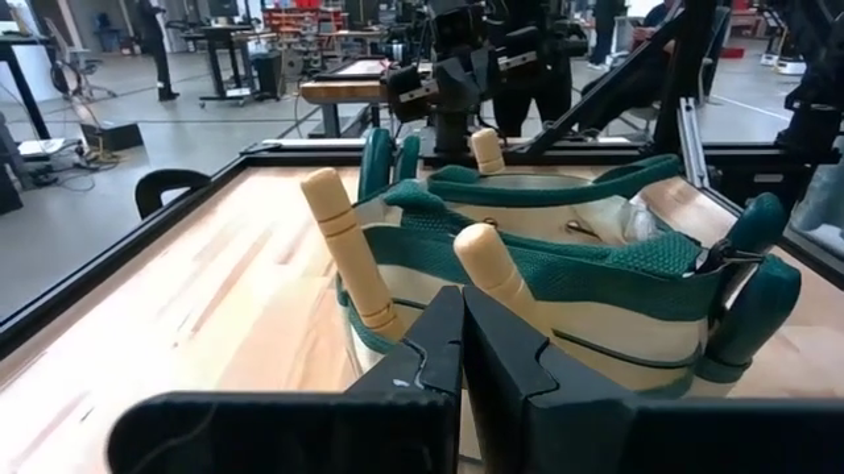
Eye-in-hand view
Q1. Need the left-right offset of the handle at column 323, row 190 wrt the fingertips.
A1. 5.2cm left

Q2. The handle at column 323, row 190 relative to the end effector axis, up/down, as seen from the wrist camera?
A2. 1.5cm up

Q3. Please estimate how far the handle at column 323, row 190 lies ahead of the gripper tips along its pointing axis.
A3. 7.7cm

